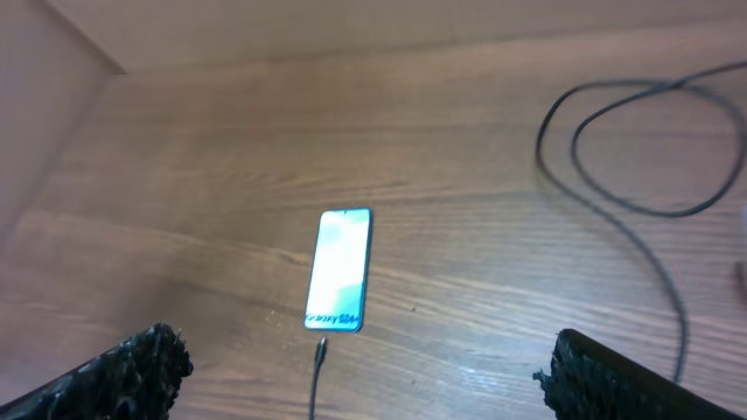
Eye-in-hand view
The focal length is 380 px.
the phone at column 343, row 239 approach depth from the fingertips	0.366 m
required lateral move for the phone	left
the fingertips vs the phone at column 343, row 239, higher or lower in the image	lower
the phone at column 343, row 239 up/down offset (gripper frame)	down 0.174 m
